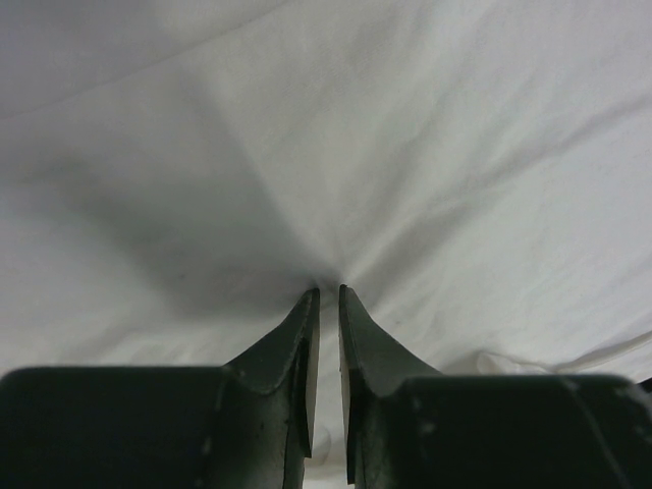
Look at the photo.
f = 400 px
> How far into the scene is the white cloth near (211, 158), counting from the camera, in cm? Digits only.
11
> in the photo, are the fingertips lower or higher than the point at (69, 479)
higher
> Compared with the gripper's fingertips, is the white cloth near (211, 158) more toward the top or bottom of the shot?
top
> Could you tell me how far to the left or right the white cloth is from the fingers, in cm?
left 3
